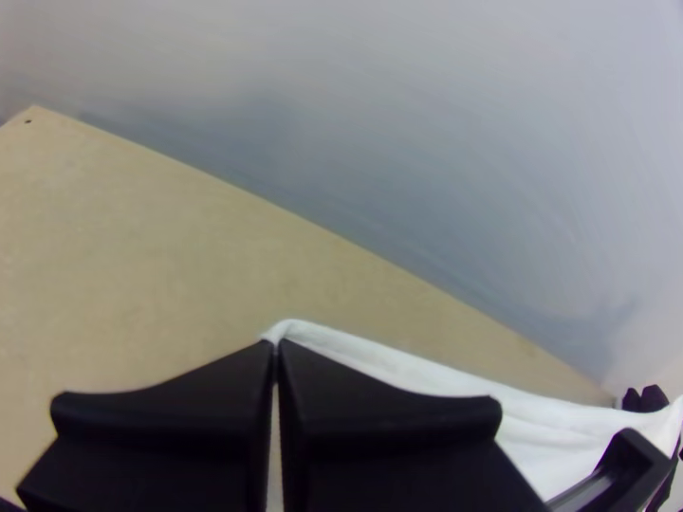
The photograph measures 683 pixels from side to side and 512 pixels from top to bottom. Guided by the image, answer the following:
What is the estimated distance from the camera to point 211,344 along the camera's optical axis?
165 millimetres

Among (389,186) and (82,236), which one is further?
(389,186)

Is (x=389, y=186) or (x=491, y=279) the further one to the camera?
(x=491, y=279)

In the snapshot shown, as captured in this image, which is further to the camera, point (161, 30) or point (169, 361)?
point (161, 30)

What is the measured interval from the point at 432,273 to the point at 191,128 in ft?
1.23

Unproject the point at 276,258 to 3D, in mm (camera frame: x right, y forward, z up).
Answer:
(-45, 225, -2)

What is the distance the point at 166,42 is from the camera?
10.48 inches

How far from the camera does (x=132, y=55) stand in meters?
0.27

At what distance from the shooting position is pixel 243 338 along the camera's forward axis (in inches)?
6.96

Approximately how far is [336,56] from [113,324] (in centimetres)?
29.8

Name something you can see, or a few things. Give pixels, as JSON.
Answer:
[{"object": "white cloth", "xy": [411, 368]}]

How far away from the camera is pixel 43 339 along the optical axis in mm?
111

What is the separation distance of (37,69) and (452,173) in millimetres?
601

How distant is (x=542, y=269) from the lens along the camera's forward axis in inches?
16.84

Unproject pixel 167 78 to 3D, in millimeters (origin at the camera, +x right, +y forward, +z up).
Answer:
(-189, 297, 210)

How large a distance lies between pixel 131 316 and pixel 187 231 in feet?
0.24

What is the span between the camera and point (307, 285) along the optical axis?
224 millimetres

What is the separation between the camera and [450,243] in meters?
0.42
